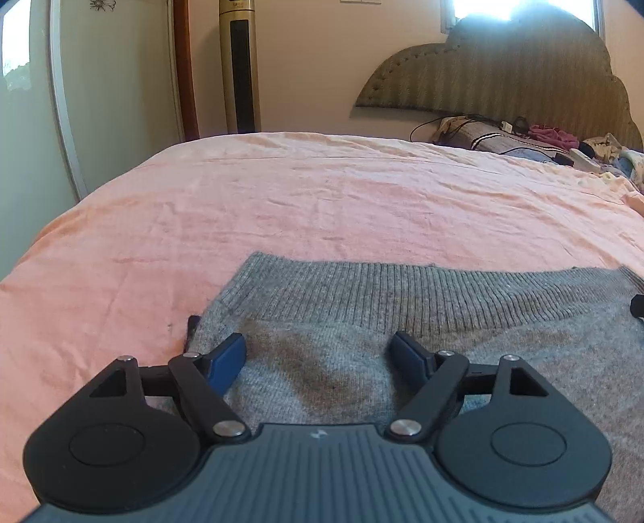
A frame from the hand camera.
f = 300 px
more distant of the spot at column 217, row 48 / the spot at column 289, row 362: the spot at column 217, row 48
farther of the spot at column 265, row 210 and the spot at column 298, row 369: the spot at column 265, row 210
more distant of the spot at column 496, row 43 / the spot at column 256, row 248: the spot at column 496, row 43
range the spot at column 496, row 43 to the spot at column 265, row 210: 56 inches
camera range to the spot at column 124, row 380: 3 inches
